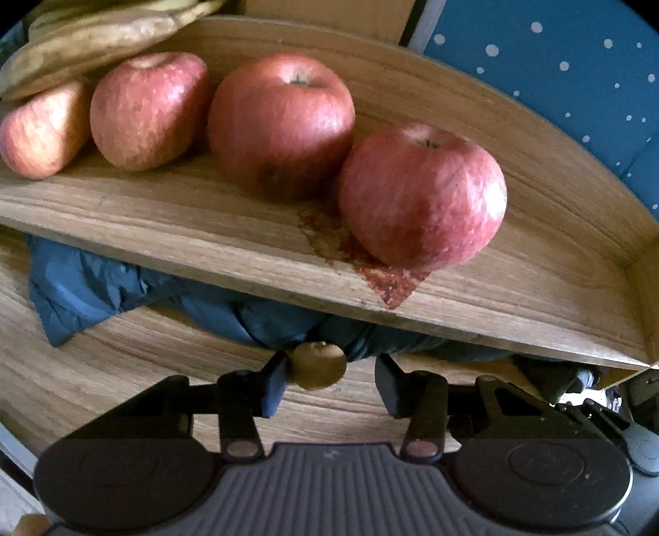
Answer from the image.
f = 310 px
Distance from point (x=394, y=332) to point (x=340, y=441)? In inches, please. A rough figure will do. I'd say 3 inches.
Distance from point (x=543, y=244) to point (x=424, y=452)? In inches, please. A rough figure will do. I'd say 7 inches.
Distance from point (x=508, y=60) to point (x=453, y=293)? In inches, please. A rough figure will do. I'd say 5 inches.
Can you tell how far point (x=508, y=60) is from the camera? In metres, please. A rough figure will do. Estimated at 0.11 metres.
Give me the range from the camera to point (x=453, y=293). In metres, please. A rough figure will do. Looks like 0.14 metres.
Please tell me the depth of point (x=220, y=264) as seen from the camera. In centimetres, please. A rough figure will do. Close to 12 centimetres.
